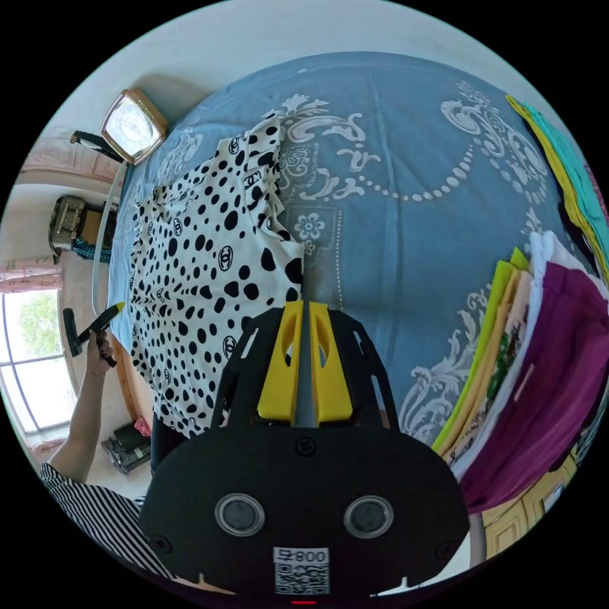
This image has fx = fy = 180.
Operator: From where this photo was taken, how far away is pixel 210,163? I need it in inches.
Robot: That's 10.8 inches.
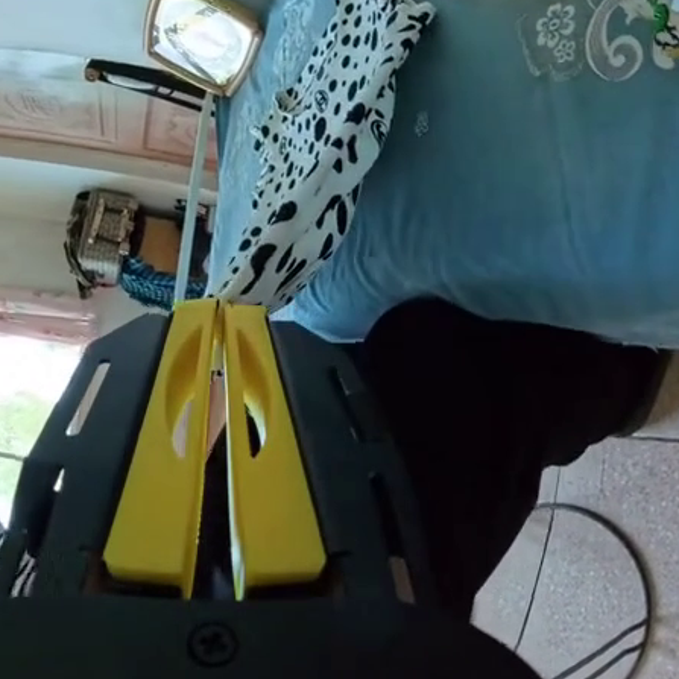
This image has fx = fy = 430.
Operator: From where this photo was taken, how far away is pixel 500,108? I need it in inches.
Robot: That's 13.1 inches.
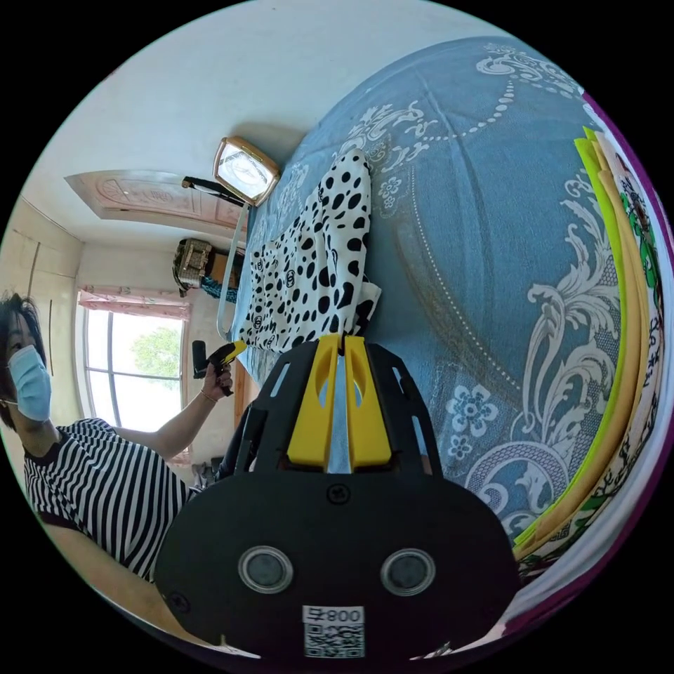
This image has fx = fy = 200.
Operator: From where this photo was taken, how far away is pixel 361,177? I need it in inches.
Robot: That's 9.7 inches.
